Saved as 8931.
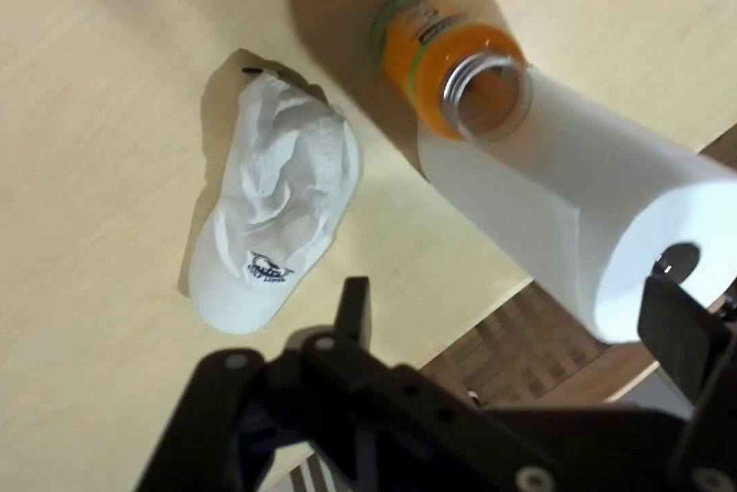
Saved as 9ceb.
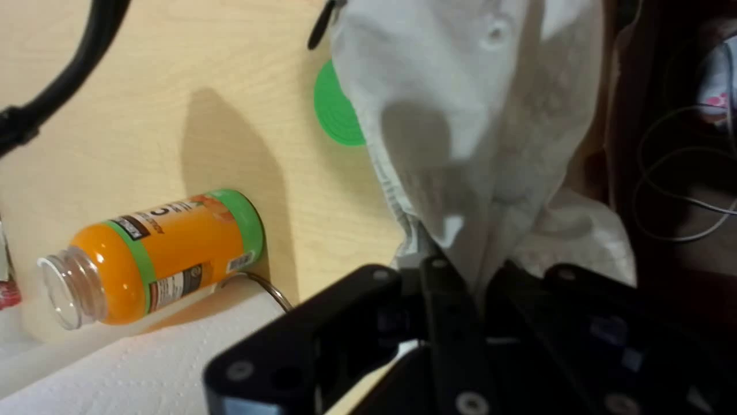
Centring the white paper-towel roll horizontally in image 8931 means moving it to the left.
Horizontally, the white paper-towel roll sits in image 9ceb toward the left.
